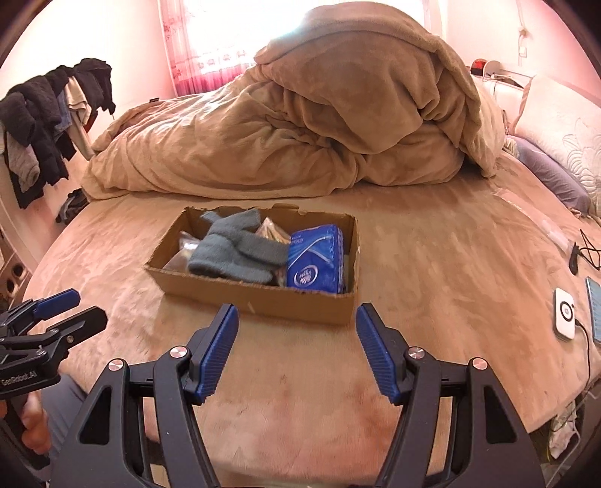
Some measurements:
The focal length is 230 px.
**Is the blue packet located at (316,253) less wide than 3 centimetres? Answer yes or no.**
No

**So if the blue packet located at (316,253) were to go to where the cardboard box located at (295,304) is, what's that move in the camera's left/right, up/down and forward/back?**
Left 2.0 centimetres / down 5.0 centimetres / back 0.5 centimetres

